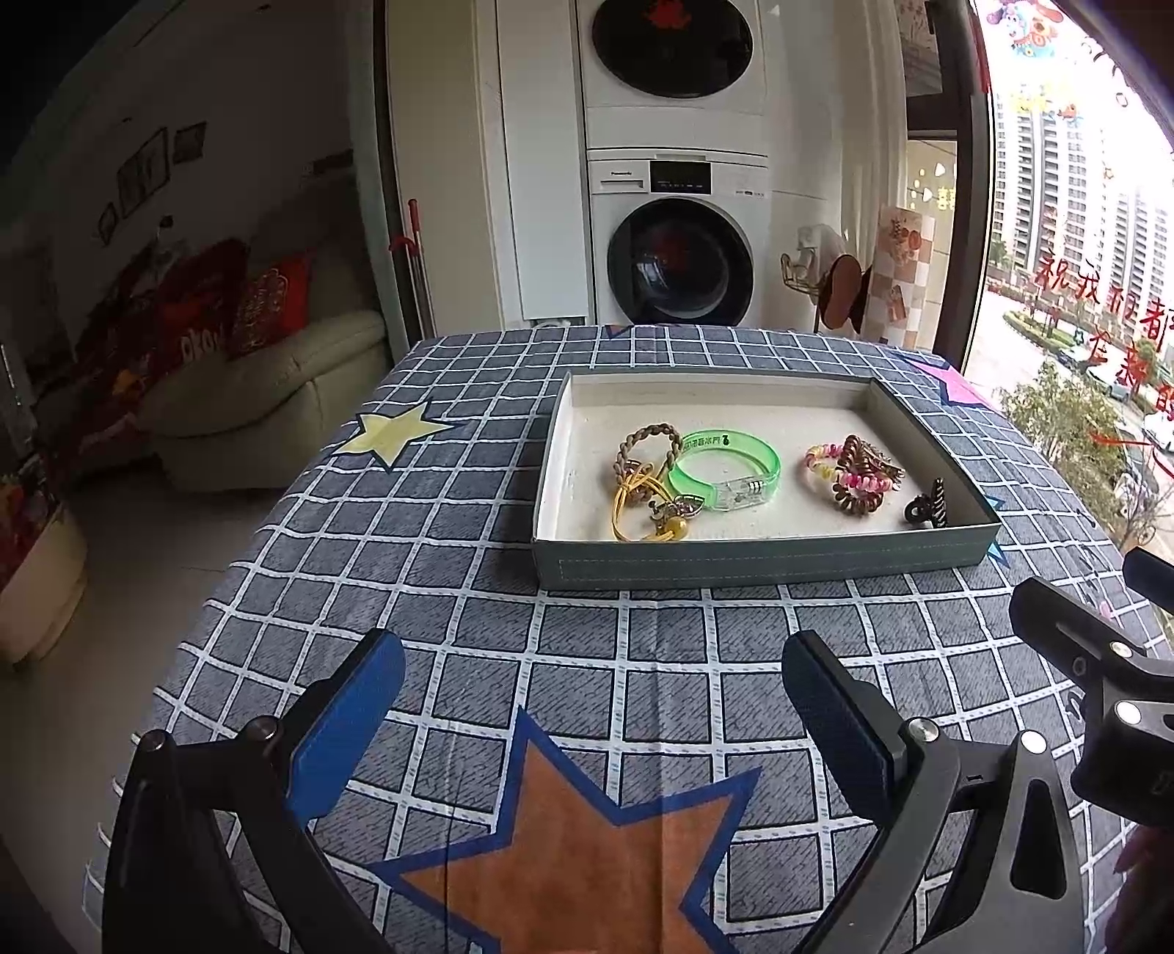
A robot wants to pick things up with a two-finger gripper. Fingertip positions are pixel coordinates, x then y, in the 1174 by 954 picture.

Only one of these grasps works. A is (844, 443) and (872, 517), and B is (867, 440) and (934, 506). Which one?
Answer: A

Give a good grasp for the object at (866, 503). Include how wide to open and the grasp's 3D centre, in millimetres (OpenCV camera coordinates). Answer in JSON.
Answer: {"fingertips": [[795, 454], [906, 497]], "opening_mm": 90, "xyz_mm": [184, -19, 285]}

